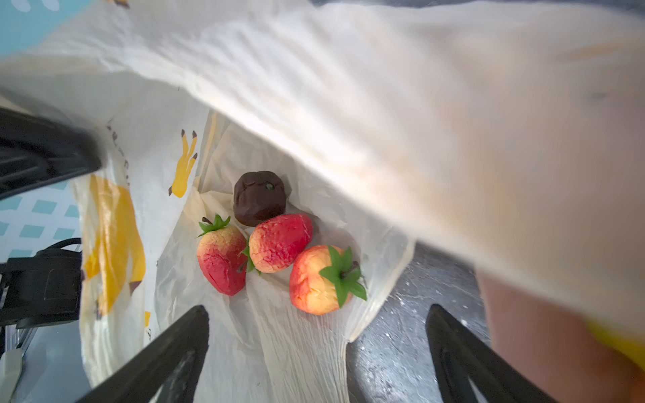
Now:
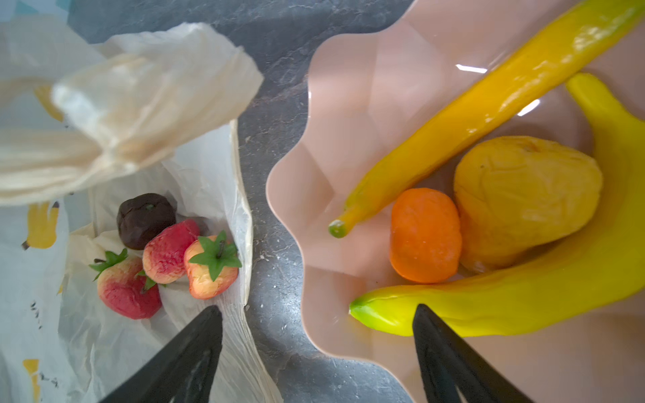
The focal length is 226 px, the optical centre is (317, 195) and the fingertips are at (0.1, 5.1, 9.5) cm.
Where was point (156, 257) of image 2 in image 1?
[266, 243]
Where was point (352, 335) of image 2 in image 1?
out of view
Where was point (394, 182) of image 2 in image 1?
out of view
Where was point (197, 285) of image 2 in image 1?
[314, 300]
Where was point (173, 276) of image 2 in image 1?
[274, 269]
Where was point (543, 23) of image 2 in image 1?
out of view
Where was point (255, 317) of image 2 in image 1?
[350, 358]
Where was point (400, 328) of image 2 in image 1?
out of view
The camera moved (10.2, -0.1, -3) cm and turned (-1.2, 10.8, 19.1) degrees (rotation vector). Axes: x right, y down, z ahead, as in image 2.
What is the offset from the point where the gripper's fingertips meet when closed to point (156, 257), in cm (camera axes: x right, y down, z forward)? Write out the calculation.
Match in image 1: (266, 243)
Lens distortion: small
Without the rotation = (266, 243) rotated by (1.2, -10.8, -19.1) degrees = (239, 263)
Disparity in x = 239 - 156 = 83 px
Pixels from centre = 239 - 317 = -78 px
Depth = (focal length × move right - pixels from centre × move ahead) / disparity = (226 × 10.2 - (-78) × (-3)) / 83 = (2305.2 - 234) / 83 = 2071.2 / 83 = 25.0 cm
Right of the camera ≈ -17.8 cm
Down from the camera ≈ 6.4 cm
From the fingertips = (right, down, depth) - fingertips = (-17.8, 6.4, 25.0) - (0.1, 5.1, 9.5) = (-17.9, 1.3, 15.5) cm
Between the fingers? no
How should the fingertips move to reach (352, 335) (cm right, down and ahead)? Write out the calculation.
Match in image 1: out of view, so can't triangulate
Estimated depth ≈ 15.5 cm
Right of the camera ≈ 2.4 cm
Down from the camera ≈ 9.0 cm
From the fingertips = (right, down, depth) - fingertips = (2.4, 9.0, 15.5) - (0.1, 5.1, 9.5) = (2.3, 3.9, 6.0) cm
Between the fingers? no
